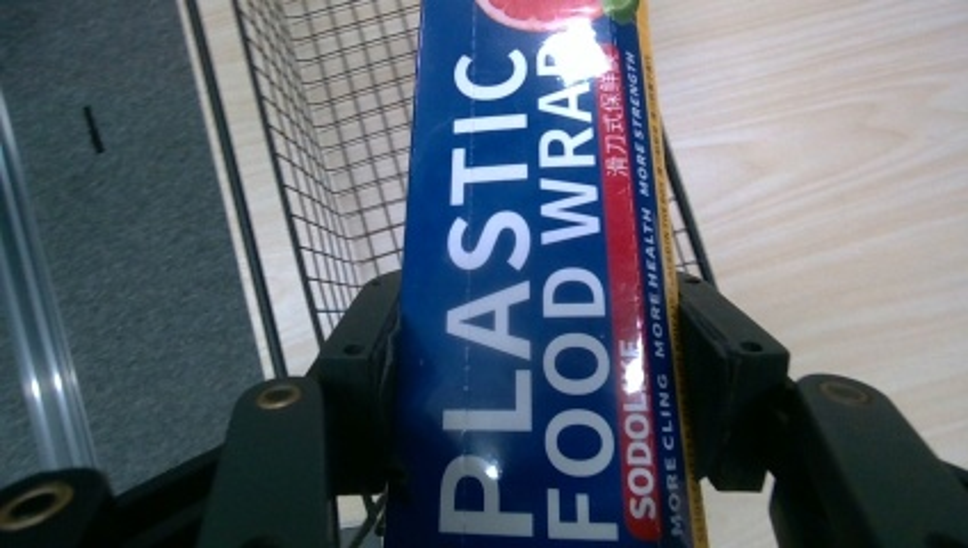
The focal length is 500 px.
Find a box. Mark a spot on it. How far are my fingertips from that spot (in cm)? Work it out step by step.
Where the fingertips would meet: pixel (526, 307), depth ~ 11.4 cm
Box: pixel (542, 453), depth ~ 7.3 cm
Ahead = object depth - fingertip depth = 7.3 - 11.4 = -4.1 cm
Right of the fingertips ~ -0.1 cm
Down from the fingertips ~ 1.9 cm
Distance = sqrt(ahead**2 + right**2 + down**2) = sqrt((-4.1)**2 + (-0.1)**2 + 1.9**2) = 4.5 cm
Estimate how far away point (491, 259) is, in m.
0.08
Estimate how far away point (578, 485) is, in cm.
7.2
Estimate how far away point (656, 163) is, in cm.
8.4
